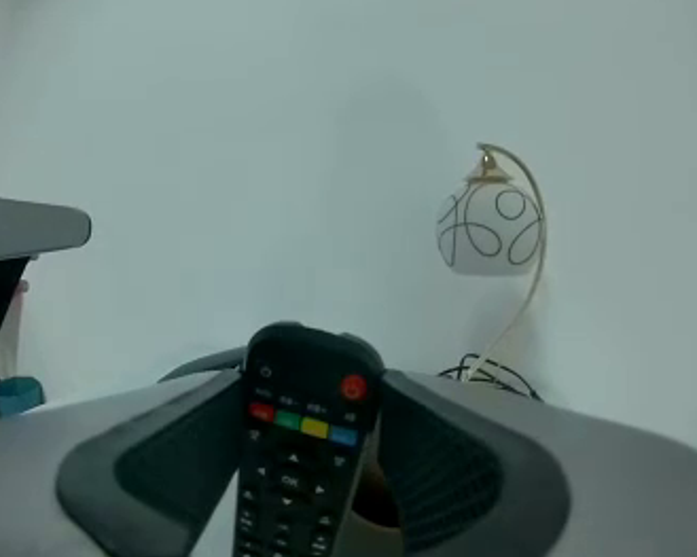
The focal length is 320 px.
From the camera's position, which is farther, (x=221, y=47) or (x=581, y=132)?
(x=221, y=47)

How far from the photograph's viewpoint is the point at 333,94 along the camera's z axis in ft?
1.897

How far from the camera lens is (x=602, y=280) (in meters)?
0.521

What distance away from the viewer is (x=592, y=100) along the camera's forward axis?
0.466 meters

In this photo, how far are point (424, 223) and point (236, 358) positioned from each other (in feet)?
1.365

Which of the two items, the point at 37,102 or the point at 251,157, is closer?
the point at 251,157

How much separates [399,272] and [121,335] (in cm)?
81.8

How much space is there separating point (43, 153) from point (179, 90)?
0.761 m

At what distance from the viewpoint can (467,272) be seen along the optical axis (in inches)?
14.51

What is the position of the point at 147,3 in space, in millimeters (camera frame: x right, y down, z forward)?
(-629, -838, 645)

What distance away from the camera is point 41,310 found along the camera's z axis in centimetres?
96.5

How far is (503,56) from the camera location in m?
0.490

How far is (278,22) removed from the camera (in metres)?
0.573

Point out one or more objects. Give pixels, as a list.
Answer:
- black remote control (299, 488)

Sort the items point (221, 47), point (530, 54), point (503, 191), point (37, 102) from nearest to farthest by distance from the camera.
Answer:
1. point (503, 191)
2. point (530, 54)
3. point (221, 47)
4. point (37, 102)

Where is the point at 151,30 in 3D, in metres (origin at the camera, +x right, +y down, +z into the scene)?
(-0.584, -0.715, 0.656)

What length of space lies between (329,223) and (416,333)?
27.1 cm

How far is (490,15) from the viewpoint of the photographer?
0.477m
